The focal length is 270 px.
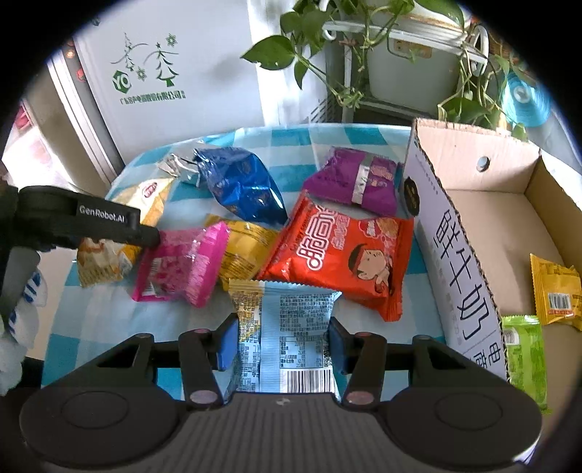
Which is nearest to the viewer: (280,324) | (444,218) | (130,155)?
(280,324)

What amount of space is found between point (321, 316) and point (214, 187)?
0.450 feet

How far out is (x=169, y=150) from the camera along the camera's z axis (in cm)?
38.0

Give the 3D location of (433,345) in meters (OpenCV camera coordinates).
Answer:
(0.049, 0.031, 0.074)

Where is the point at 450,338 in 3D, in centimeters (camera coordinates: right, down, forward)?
(11.6, 6.3, 15.4)

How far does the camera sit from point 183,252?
0.638ft

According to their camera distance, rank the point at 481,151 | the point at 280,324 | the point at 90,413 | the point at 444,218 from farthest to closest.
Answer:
the point at 481,151 > the point at 444,218 > the point at 280,324 > the point at 90,413

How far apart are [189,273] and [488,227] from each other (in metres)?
0.27

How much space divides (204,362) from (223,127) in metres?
0.42

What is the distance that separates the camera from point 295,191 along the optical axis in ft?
0.92

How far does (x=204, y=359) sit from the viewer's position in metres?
0.07

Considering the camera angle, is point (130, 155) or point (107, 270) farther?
point (130, 155)

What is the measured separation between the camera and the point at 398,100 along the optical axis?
507 mm

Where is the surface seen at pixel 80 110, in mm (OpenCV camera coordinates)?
(-549, -375, 509)

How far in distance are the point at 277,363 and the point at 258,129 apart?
1.173 feet

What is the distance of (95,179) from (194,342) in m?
0.88

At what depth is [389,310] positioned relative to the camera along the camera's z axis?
16.6 centimetres

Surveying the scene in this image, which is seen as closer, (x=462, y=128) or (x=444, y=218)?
(x=444, y=218)

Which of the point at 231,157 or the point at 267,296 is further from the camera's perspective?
the point at 231,157

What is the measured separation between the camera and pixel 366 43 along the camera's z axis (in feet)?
0.79

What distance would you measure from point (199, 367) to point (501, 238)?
27.4 centimetres

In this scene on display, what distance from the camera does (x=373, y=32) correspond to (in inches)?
9.16

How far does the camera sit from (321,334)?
0.12 meters
